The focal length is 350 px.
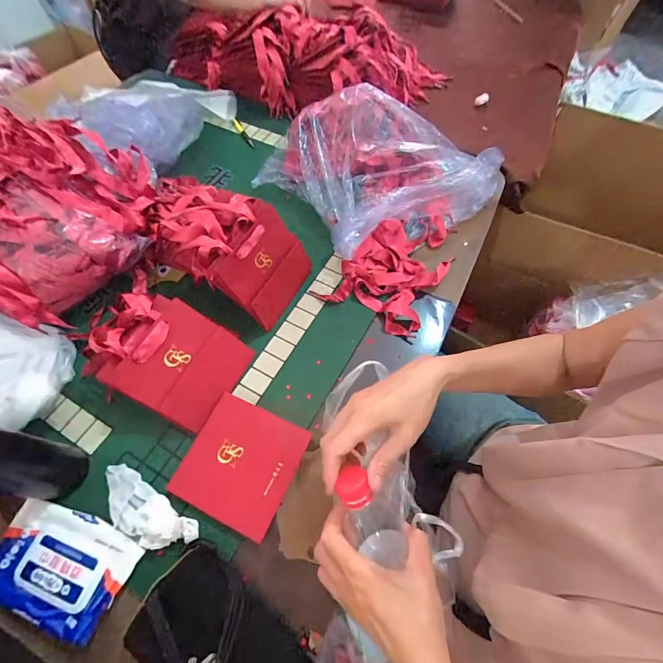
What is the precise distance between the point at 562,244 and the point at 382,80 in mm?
558

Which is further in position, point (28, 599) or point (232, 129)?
point (232, 129)

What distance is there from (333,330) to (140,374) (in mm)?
273

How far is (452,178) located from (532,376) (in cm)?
32.1

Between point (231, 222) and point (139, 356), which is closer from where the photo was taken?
point (139, 356)

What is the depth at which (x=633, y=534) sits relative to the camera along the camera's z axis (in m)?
0.219

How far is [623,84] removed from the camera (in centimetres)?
146.9

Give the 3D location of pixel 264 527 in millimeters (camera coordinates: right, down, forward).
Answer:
(-81, 235, 419)

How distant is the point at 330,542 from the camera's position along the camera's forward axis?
0.316m

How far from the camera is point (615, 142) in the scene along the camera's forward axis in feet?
3.476

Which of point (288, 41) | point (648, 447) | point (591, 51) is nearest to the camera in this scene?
point (648, 447)

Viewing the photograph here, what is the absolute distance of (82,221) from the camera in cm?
51.3

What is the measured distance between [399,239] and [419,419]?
0.367 m

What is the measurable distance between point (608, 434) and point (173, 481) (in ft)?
1.495

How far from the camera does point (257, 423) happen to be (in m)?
0.474

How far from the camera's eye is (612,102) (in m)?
1.464

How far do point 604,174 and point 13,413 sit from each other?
1.529 meters

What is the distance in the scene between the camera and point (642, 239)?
3.737 feet

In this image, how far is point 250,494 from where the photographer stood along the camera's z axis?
0.435 metres

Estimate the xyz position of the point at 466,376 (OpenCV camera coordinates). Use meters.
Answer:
(0.136, 0.045, 0.353)

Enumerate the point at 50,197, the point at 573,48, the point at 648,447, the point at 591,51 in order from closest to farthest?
1. the point at 648,447
2. the point at 50,197
3. the point at 573,48
4. the point at 591,51

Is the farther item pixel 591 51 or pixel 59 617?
pixel 591 51

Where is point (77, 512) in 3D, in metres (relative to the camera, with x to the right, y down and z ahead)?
(-0.306, 0.218, 0.420)
